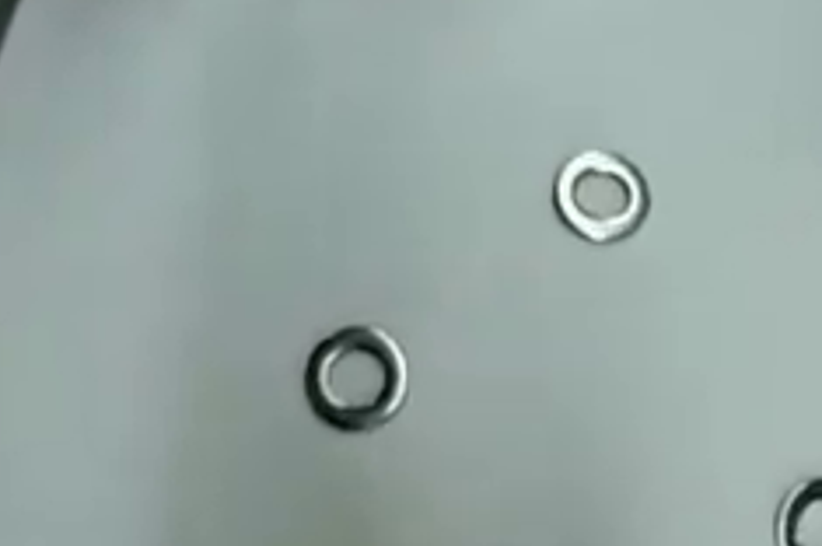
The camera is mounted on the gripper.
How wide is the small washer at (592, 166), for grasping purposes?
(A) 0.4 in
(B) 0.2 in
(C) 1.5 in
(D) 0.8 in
D
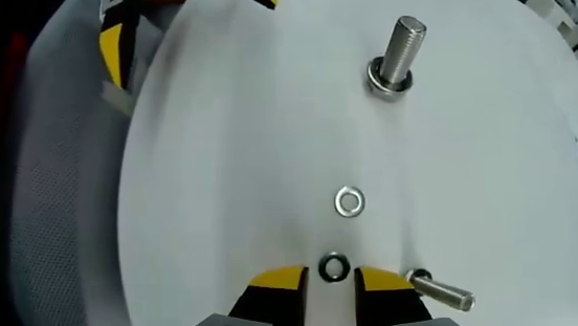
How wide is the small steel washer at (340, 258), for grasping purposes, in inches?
0.7 in
